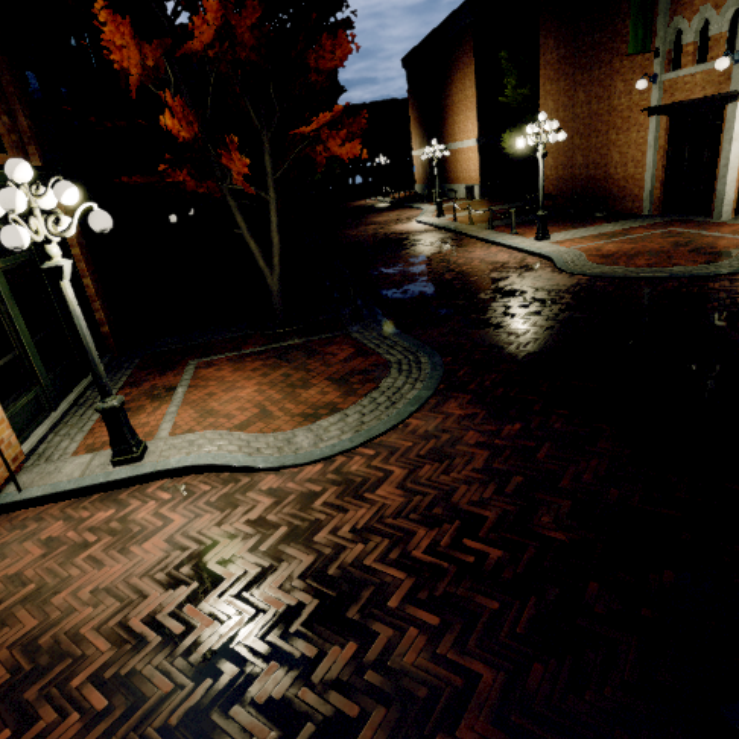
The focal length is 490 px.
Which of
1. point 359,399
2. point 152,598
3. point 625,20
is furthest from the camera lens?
point 625,20

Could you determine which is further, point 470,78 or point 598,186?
point 470,78

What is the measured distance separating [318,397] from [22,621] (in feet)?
14.7

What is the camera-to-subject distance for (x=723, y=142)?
14.2 metres

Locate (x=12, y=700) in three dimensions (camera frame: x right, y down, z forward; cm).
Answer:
(-267, 248, 352)

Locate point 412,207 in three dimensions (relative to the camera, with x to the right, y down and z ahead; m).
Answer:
(2.92, -11.05, 33.52)

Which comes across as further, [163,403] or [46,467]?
[163,403]

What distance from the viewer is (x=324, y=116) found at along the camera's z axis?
8.82 m

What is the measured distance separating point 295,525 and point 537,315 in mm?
6877

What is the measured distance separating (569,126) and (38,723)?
24.2 metres

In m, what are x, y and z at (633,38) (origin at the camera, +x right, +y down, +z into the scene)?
(8.13, -10.21, 15.47)

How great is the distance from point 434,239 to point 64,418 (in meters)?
15.7

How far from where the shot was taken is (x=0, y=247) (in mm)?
7699

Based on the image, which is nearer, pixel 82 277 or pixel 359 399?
pixel 359 399

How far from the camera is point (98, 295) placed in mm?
10497

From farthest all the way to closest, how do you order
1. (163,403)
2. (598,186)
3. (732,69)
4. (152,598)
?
1. (598,186)
2. (732,69)
3. (163,403)
4. (152,598)

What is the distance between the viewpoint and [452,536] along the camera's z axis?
4.51 meters

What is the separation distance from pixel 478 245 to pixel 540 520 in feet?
47.2

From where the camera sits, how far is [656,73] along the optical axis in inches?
627

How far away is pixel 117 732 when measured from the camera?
321cm

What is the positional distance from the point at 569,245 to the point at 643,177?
17.7ft

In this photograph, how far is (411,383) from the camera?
7.57 m

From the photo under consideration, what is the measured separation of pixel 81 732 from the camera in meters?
3.24
